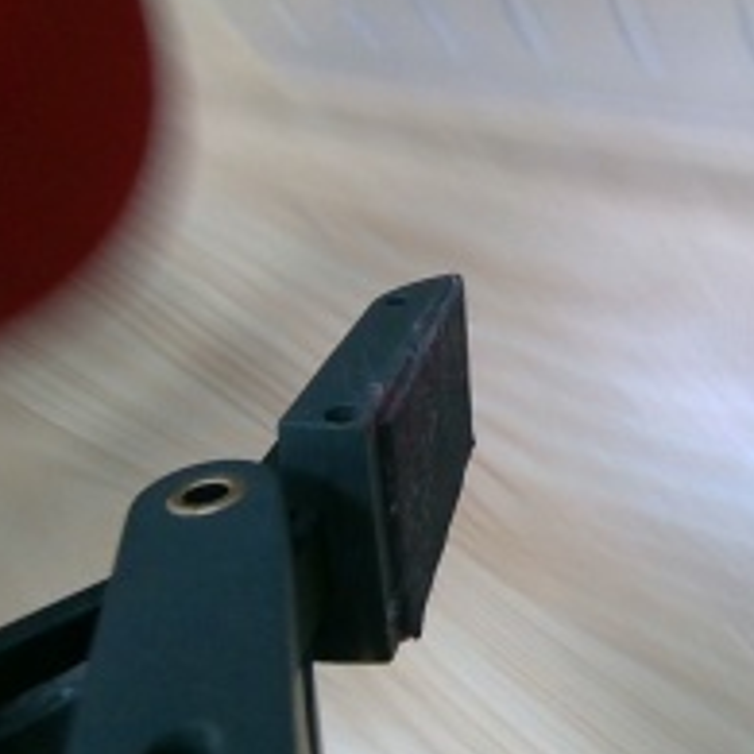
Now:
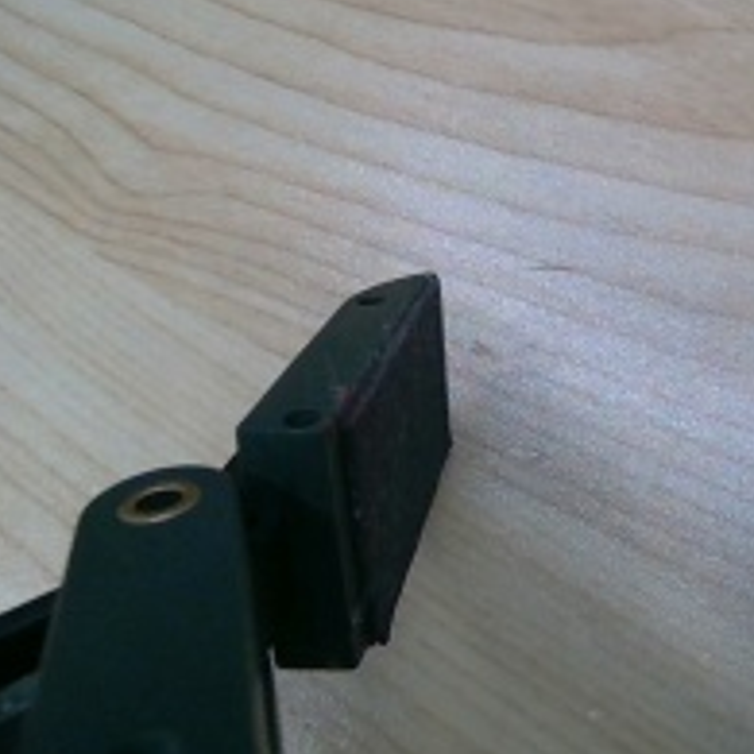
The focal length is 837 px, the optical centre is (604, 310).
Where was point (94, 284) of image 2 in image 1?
[486, 591]
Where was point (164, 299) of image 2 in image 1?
[530, 602]
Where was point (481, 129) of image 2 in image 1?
[725, 462]
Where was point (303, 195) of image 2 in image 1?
[610, 520]
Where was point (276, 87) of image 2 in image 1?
[583, 436]
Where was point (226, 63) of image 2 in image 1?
[548, 419]
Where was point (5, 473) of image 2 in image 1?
[450, 728]
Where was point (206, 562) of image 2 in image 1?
on the gripper
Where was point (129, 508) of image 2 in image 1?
on the gripper
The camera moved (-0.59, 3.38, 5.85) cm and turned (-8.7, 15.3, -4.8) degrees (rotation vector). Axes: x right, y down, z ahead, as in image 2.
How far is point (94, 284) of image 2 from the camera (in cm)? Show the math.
In image 1: (486, 591)
Lens distortion: small
Without the rotation = (486, 591) rotated by (8.7, -15.3, 4.8) degrees = (233, 451)
Shift in y = 451 - 284 = 167 px
Pixels from centre = 451 - 310 = 141 px
Depth = (focal length * move down - pixels from centre * move ahead) / shift = (837 * 3.38 - 141 * 5.85) / 167 = (2829.06 - 824.85) / 167 = 2004.21 / 167 = 12.0 cm
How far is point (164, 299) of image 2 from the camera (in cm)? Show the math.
In image 1: (530, 602)
Lens distortion: small
Without the rotation = (530, 602) rotated by (8.7, -15.3, 4.8) degrees = (281, 462)
Shift in y = 462 - 299 = 163 px
Pixels from centre = 462 - 310 = 152 px
Depth = (focal length * move down - pixels from centre * move ahead) / shift = (837 * 3.38 - 152 * 5.85) / 163 = (2829.06 - 889.2) / 163 = 1939.86 / 163 = 11.9 cm
